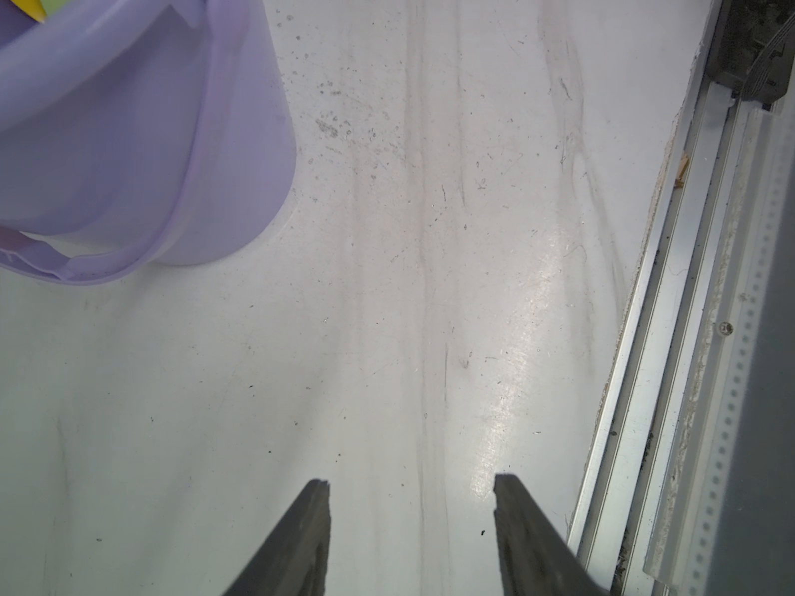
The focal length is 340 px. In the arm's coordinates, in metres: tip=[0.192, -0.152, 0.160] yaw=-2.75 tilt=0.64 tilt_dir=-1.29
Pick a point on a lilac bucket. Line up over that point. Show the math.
Lilac bucket: at (111, 128)
Going straight down, the gripper lands at: (377, 410)
Offset right in the image ≈ -0.089 m
Offset up in the image ≈ 0.103 m
Image right, in the arm's axes = (cos(yaw), sin(yaw)) = (cos(-2.75), sin(-2.75)) = (-0.924, -0.382)
Image up, in the arm's axes = (-sin(yaw), cos(yaw)) = (0.382, -0.924)
Move = offset right × image right + offset up × image up = -0.089 × (-0.924, -0.382) + 0.103 × (0.382, -0.924) = (0.122, -0.061) m
New position = tip + move = (0.192, -0.152) + (0.122, -0.061) = (0.314, -0.213) m
Distance to move = √(0.122² + (-0.061)²) = 0.136 m
Lined up before the move (within 0.02 m)? 0.136 ≥ 0.02, so no
